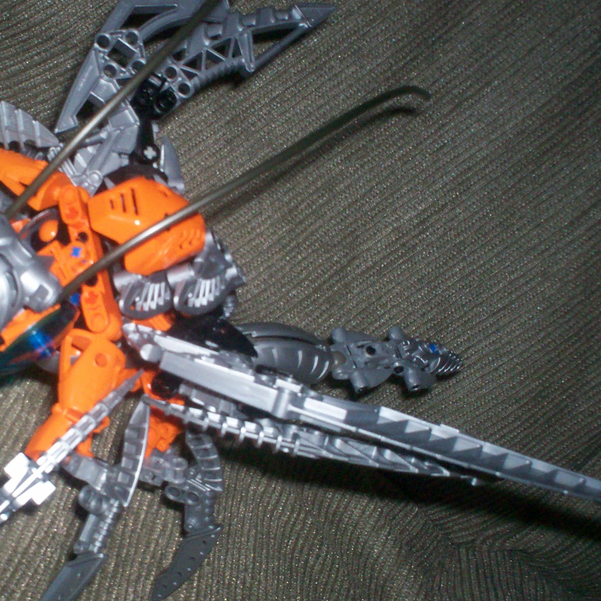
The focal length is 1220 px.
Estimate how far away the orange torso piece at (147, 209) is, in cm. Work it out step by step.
Opposite edges: (115, 185), (179, 262)
Physical span ≈ 3.3 cm
Apparent span = √((179 - 115)² + (262 - 185)²) = 100 px
Distance = focal length × physical span / apparent span = 1220 × 3.3 / 100 = 40.3 cm
